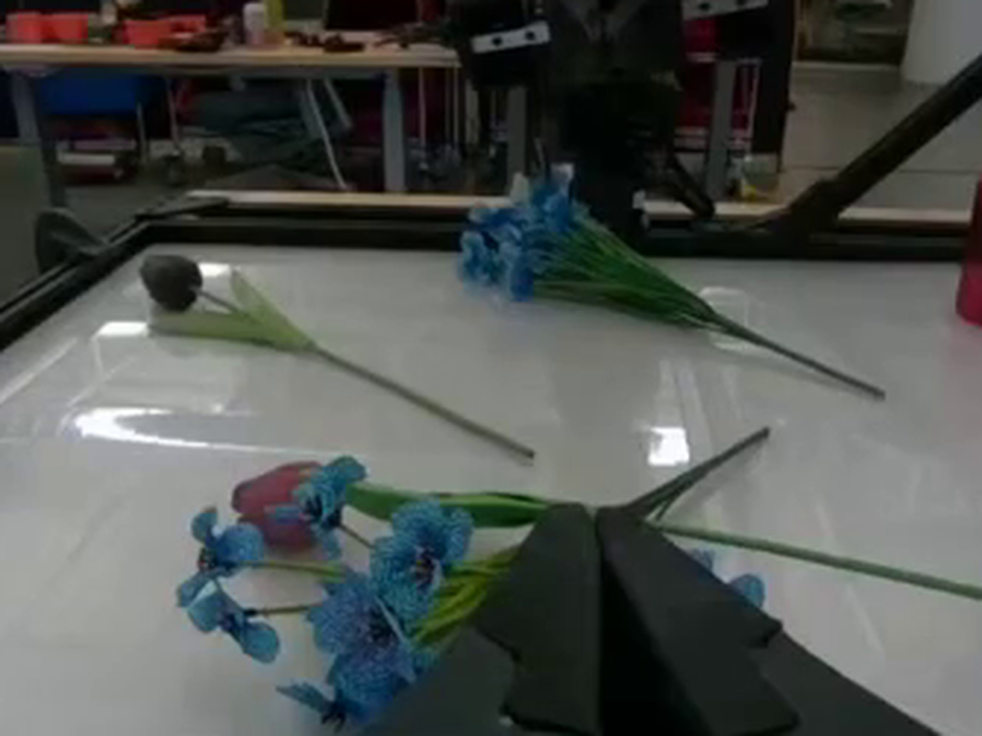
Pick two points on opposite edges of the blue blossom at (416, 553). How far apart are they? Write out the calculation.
True size: about 3.1 cm
Edges: (385, 602), (444, 511)
Apparent size = sqrt((444 - 385)^2 + (602 - 511)^2) = 108 px
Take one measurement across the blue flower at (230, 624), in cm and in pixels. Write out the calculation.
True size: about 3.2 cm
Edges: (198, 598), (273, 659)
Apparent size = sqrt((273 - 198)^2 + (659 - 598)^2) = 97 px
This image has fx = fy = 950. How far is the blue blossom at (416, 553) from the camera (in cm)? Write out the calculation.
Depth = focal length * true size / apparent size = 950 * 3.1 / 108 = 27.3 cm
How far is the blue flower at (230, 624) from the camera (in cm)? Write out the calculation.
Depth = focal length * true size / apparent size = 950 * 3.2 / 97 = 31.3 cm
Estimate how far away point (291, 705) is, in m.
0.31
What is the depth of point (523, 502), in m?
0.35
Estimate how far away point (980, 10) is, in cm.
526.7
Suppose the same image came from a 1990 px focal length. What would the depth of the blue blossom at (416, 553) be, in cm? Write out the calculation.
Depth = focal length * true size / apparent size = 1990 * 3.1 / 108 = 57.1 cm
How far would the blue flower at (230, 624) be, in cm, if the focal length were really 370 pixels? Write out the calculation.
Depth = focal length * true size / apparent size = 370 * 3.2 / 97 = 12.2 cm
